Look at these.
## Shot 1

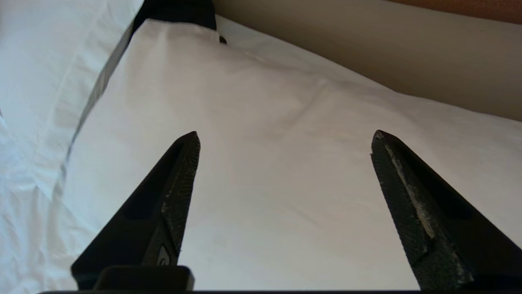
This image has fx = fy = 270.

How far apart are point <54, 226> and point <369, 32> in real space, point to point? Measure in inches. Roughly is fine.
Roughly 30 in.

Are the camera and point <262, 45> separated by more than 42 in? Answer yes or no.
No.

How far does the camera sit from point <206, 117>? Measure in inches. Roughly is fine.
Roughly 13 in.

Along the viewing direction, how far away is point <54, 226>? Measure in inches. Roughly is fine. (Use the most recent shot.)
Roughly 22 in.

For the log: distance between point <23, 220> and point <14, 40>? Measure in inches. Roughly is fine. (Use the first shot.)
Roughly 15 in.

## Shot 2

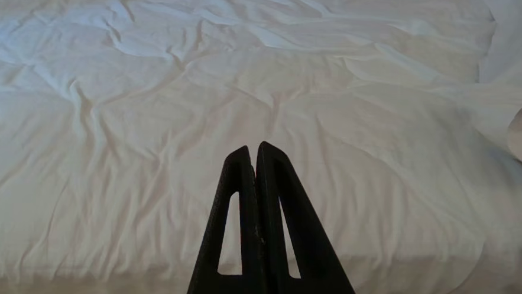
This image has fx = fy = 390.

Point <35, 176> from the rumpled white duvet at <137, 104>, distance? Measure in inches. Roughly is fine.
Roughly 8 in.

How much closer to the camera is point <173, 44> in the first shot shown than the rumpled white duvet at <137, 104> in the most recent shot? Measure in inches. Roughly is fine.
8 in.

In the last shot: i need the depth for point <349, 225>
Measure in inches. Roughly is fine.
Roughly 18 in.

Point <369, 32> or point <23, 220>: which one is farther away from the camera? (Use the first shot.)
Point <23, 220>.

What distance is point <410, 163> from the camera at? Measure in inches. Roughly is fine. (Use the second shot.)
Roughly 21 in.

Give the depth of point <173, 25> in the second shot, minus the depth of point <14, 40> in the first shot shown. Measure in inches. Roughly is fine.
14 in.

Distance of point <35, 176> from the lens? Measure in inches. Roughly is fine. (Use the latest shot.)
Roughly 18 in.

